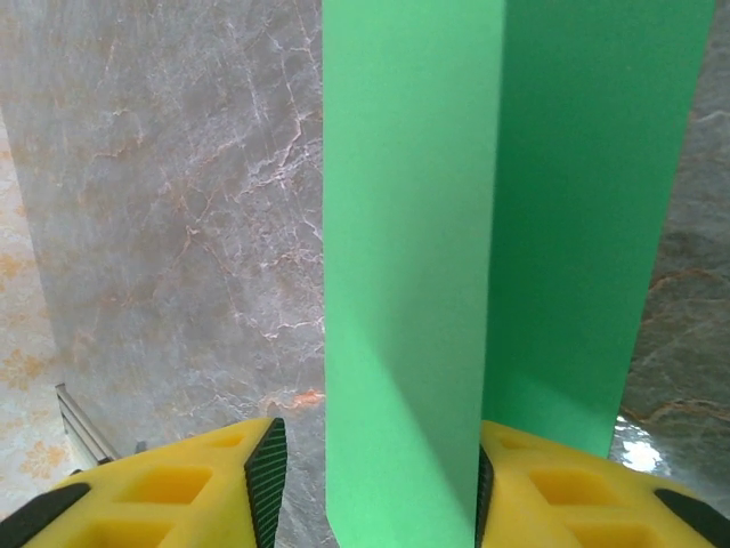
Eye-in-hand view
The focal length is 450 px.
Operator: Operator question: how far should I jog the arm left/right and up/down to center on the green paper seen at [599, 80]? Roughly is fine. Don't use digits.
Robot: Right two inches, up three inches
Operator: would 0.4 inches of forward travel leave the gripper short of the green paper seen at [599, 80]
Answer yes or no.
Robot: Yes
